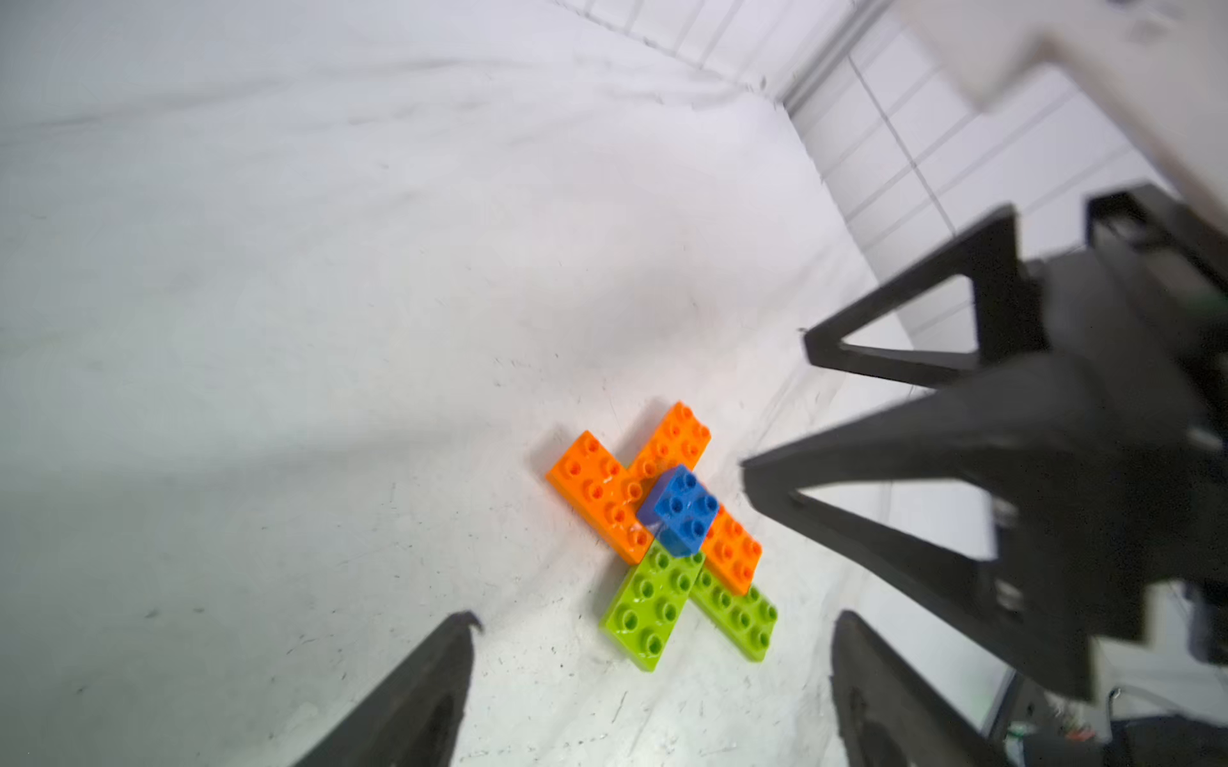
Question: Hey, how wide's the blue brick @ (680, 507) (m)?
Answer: roughly 0.038 m

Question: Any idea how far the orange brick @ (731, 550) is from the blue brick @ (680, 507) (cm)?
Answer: My estimate is 4.7 cm.

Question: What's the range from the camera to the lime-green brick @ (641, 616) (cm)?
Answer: Roughly 20.4 cm from the viewpoint.

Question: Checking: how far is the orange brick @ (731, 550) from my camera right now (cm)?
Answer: Looks like 24.5 cm.

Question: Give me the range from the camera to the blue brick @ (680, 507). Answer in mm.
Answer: The blue brick @ (680, 507) sits about 225 mm away.

